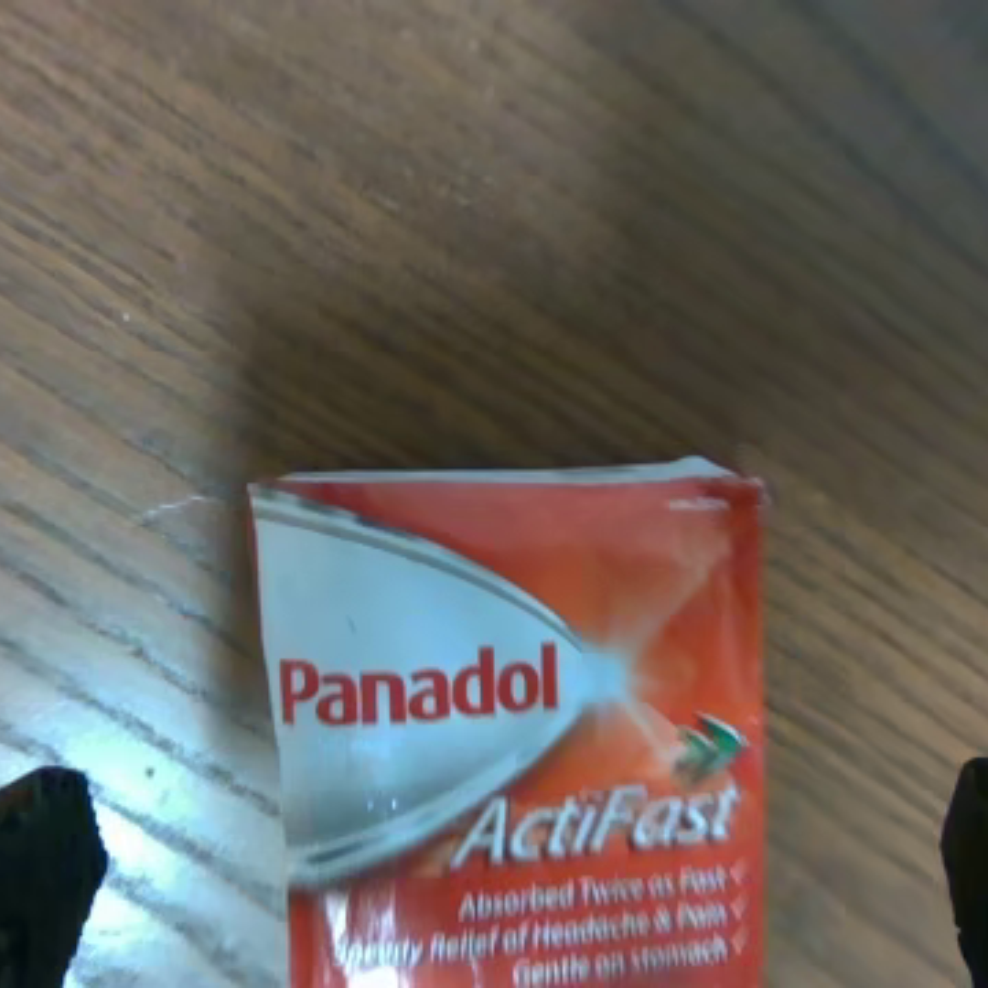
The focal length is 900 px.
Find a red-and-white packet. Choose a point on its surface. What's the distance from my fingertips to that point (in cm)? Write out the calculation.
Where the fingertips would meet: at (492, 811), depth ≈ 9.5 cm
Red-and-white packet: at (514, 613), depth ≈ 11.9 cm
Ahead = object depth − fingertip depth = 11.9 − 9.5 = 2.4 cm
Right of the fingertips ≈ 0.3 cm
Down from the fingertips ≈ -1.8 cm
Straight-line distance = √(ahead² + right² + down²) = √(2.4² + 0.3² + (-1.8)²) = 3.0 cm
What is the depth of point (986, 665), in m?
0.166
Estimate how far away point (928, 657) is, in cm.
16.5
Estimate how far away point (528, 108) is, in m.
0.150
